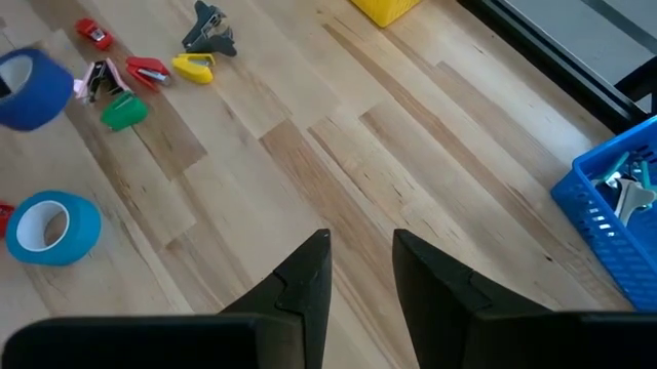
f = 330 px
Is the grey staple remover seen at <210, 25> further away from the camera than point <634, 158>?
Answer: yep
Is point <287, 284> further away from the camera than point <244, 99>?
Answer: nope
Is point <182, 66> further away from the camera than point <383, 288>?
Answer: yep
Depth estimate for point <254, 131>, please. Answer in cm. No need to be exact. Leave out the unit.
Answer: 32
Point <270, 219> is how far from the camera? Answer in cm. No need to be exact. Leave out the unit.
Answer: 30
Please estimate how far point <383, 288> lies from the grey staple remover seen at <210, 25>. Answer in cm. No need to be exact. Leave out the unit.
Answer: 32
Estimate the true distance between point <287, 284> and point <254, 131>. Answer in cm. No need to be exact. Leave out the unit.
Answer: 27
